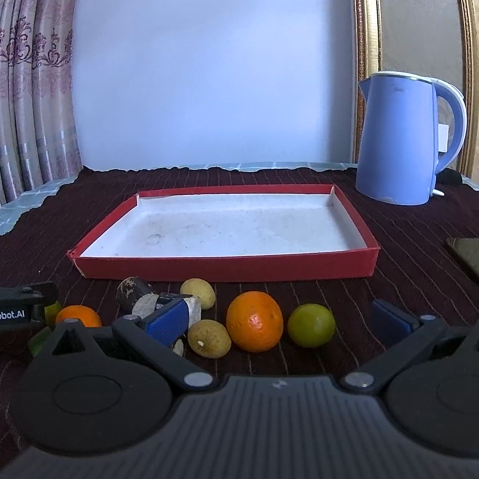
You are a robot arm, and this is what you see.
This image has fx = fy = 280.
Of the two sideways gaps around the blue electric kettle, is the gap to the left border the smaller one?
A. yes
B. no
B
If this image were a map with north pointing down, which of the green lime or the blue electric kettle would lie further north?
A. the green lime
B. the blue electric kettle
A
Should a centred tool travel towards or away from the right side of the frame to grab the blue electric kettle?
A. towards
B. away from
A
If someone viewed this photo upside down, would the green lime look lower than the blue electric kettle to them?
A. yes
B. no
B
If a grayscale depth render shows close things white and distant things black, which would be blacker, the blue electric kettle or the green lime?
A. the green lime
B. the blue electric kettle
B
